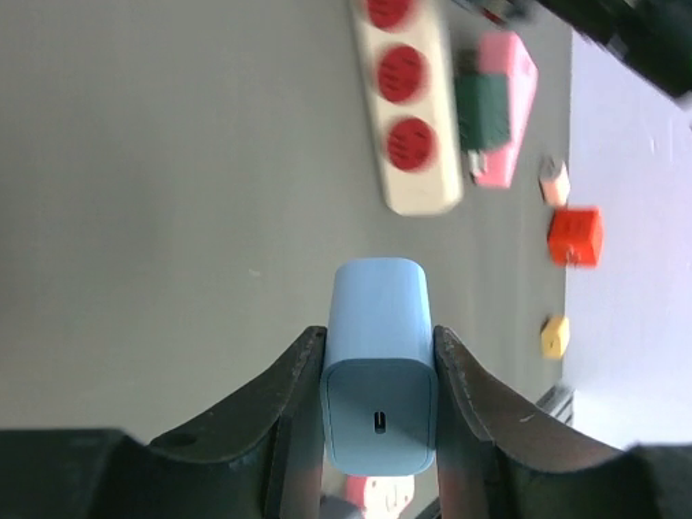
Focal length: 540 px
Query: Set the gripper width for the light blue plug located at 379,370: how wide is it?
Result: 2.5 centimeters.
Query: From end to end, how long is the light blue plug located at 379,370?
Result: 5.6 centimeters.
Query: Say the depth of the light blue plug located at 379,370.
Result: 12.0 centimeters.
